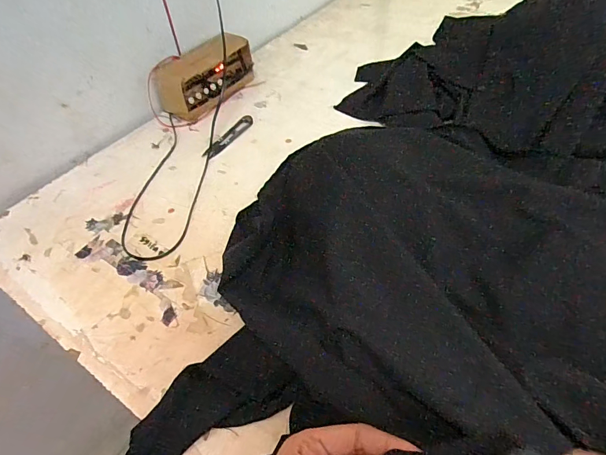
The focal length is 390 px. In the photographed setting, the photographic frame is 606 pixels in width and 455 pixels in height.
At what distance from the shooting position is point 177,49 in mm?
695

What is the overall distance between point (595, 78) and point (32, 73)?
30.85 inches

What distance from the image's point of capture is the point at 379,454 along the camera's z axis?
0.215 meters

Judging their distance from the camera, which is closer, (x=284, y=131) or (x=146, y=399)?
(x=146, y=399)

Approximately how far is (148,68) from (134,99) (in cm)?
5.9

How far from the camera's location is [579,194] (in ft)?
1.432

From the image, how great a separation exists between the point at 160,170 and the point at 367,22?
60.2 centimetres

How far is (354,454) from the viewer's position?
225 millimetres

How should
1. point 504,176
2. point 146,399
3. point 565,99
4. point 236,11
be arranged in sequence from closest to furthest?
point 146,399, point 504,176, point 565,99, point 236,11

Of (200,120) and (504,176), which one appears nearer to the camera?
(504,176)

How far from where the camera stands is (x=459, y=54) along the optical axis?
654 mm

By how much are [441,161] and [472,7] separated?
64.9 centimetres

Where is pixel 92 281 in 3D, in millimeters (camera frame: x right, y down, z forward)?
(-258, 65, 479)

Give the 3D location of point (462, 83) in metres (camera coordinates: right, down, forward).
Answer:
(0.255, -0.230, 0.628)

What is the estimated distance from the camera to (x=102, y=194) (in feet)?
1.883

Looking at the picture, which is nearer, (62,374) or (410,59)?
(410,59)

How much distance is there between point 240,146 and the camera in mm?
636

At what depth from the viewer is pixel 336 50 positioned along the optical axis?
82.1 centimetres

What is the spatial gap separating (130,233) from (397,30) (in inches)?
27.79

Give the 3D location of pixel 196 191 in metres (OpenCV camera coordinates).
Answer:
(-0.154, -0.053, 0.570)

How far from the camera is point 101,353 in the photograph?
0.418 metres

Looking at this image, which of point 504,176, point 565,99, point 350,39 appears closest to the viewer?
point 504,176

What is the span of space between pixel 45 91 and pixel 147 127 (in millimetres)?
154
